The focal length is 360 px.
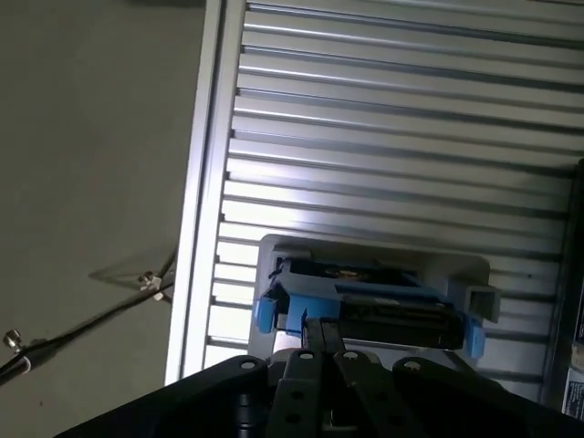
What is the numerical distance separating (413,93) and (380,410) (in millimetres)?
318

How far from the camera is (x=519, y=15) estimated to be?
0.337 m

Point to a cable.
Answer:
(84, 325)

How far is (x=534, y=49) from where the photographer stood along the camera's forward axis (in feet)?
1.104

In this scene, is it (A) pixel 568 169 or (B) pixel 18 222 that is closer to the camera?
(A) pixel 568 169

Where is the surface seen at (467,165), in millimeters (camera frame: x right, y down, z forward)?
(166, -55, 338)

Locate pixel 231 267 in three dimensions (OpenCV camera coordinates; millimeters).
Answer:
(-57, 42, 344)

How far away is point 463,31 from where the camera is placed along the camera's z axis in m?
0.337

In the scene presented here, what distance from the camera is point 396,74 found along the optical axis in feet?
1.109

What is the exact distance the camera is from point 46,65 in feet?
3.630

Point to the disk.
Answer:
(365, 298)

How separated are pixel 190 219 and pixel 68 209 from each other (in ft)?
3.212

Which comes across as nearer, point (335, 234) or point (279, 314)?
point (279, 314)

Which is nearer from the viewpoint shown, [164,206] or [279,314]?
[279,314]

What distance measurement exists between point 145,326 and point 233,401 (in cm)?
115.5

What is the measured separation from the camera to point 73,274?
112.2 cm

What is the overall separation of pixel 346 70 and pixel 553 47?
196 mm

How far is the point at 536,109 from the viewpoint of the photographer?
336 millimetres

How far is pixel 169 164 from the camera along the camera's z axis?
3.618 feet
